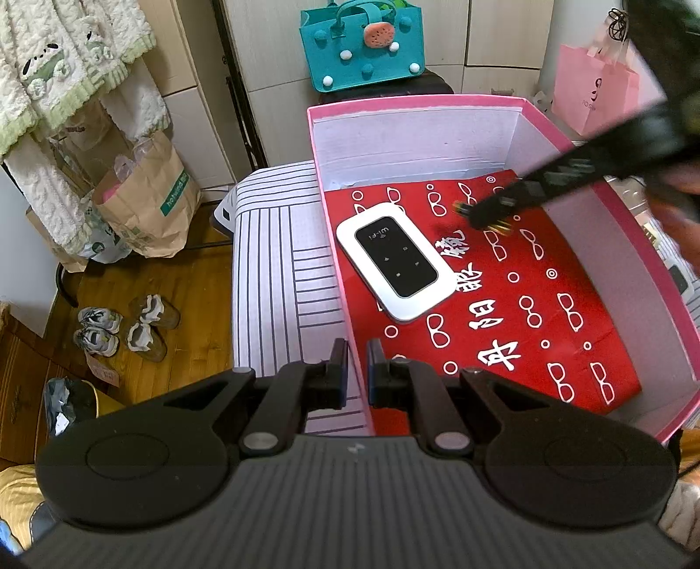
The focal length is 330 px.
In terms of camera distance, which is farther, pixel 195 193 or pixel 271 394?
pixel 195 193

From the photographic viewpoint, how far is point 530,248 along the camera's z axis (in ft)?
0.85

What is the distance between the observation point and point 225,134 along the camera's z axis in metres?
1.10

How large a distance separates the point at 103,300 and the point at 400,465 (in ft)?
4.91

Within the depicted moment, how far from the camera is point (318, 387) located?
0.313 feet

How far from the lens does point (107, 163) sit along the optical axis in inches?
34.77

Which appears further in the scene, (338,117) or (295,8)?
(295,8)

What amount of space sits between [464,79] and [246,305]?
109.3 cm

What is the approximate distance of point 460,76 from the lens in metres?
0.95

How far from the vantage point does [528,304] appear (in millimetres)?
232

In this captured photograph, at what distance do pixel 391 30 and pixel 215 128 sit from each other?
71.9cm

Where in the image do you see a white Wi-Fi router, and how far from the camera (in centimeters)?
[396,261], 25.6 centimeters

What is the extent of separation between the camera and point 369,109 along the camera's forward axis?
0.25m

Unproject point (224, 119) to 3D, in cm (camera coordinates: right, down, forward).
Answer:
(-48.4, -56.5, 107.0)

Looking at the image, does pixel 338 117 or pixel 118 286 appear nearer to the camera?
pixel 338 117

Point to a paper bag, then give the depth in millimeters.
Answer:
(148,201), 830 millimeters

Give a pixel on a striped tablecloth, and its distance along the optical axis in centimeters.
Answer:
(280, 263), 29.2 centimeters

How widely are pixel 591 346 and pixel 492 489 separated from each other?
225 mm

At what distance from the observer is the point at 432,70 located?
0.92 m

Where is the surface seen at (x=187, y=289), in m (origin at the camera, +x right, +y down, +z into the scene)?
(-0.614, 0.071, 1.102)

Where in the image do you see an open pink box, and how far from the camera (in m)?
[415, 105], 0.251 m

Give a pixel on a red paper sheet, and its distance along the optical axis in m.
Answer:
[503, 298], 0.238 m
